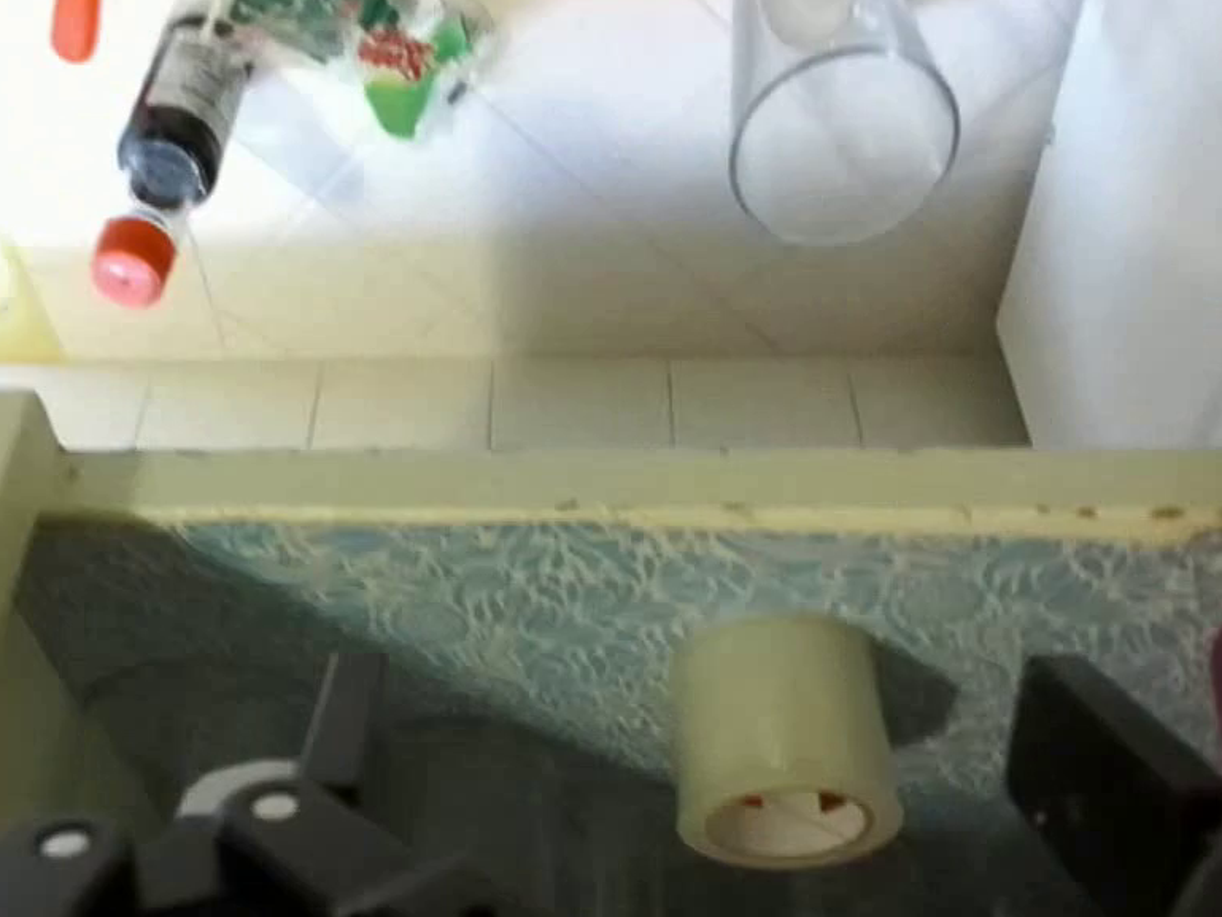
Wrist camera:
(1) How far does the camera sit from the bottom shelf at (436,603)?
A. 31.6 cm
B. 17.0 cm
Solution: A
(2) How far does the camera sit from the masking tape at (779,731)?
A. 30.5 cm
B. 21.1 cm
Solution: A
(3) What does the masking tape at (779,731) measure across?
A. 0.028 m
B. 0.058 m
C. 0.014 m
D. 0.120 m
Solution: B
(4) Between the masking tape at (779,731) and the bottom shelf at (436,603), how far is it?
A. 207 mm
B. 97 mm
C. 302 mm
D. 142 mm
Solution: B
